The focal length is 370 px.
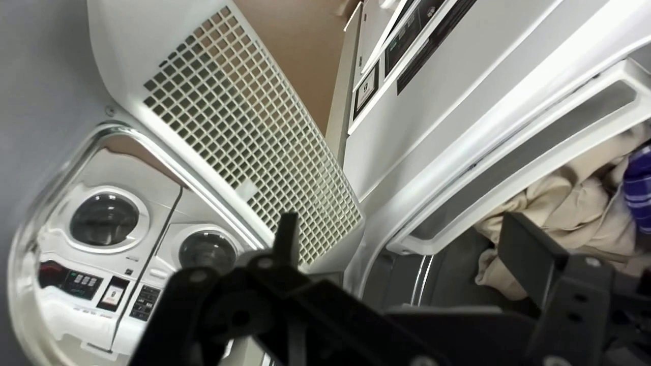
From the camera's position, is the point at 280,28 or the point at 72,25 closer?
the point at 72,25

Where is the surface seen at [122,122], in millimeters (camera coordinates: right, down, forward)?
(-166, -50, 302)

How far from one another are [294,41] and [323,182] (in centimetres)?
167.1

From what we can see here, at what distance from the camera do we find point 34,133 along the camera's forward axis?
0.25 metres

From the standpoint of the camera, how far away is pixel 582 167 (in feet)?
1.57

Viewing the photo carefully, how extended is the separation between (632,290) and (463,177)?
0.39 m

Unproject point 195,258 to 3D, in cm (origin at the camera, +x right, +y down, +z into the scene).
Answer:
(-89.7, 50.7, 252.3)

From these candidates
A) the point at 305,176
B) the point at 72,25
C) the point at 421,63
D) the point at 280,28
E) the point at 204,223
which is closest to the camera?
the point at 72,25

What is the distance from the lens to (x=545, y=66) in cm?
39.0

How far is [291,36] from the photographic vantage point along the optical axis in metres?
1.93

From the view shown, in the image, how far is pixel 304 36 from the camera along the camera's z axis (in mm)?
1919

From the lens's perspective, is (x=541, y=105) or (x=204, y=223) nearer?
(x=541, y=105)

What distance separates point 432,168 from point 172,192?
2.59m

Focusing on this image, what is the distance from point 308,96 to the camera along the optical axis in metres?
2.18

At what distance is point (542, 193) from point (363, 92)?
1.817ft

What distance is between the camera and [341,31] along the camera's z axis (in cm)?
186.8

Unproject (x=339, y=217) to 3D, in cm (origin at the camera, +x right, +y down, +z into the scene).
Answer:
(1.5, 4.4, 49.3)

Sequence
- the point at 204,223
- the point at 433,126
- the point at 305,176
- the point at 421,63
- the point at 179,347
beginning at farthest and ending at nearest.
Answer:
the point at 204,223, the point at 421,63, the point at 433,126, the point at 305,176, the point at 179,347

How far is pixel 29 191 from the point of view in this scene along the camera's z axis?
0.26m

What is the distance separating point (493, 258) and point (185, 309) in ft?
2.32

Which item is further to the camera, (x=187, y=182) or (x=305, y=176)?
(x=305, y=176)

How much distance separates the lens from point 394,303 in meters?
0.67

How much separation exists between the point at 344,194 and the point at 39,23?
0.34 metres
